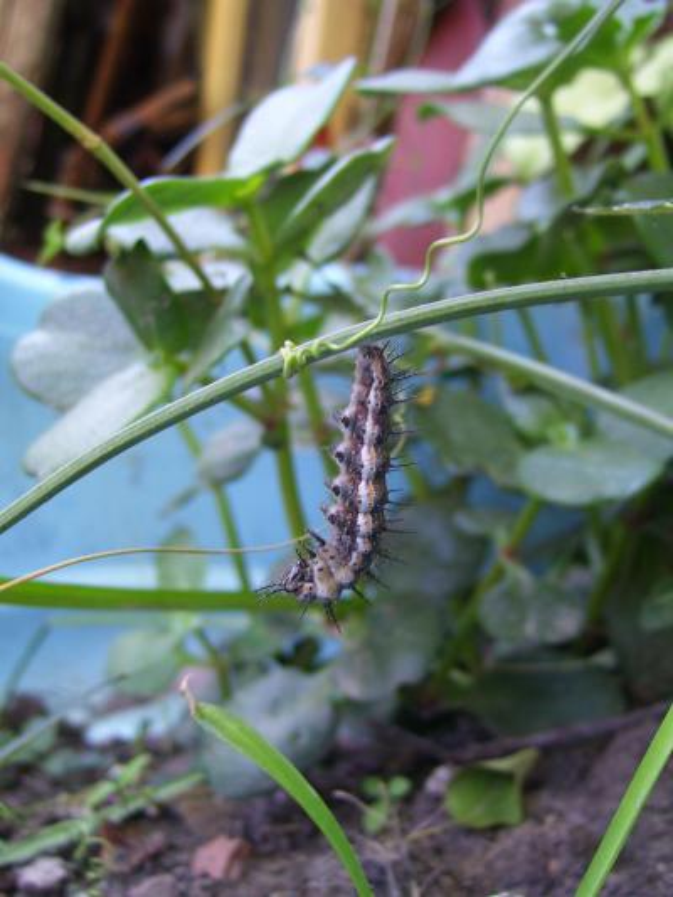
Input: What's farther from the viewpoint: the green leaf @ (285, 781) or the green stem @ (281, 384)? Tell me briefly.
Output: The farther one is the green stem.
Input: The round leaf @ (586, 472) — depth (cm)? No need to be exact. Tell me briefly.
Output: I'd estimate 23 centimetres.
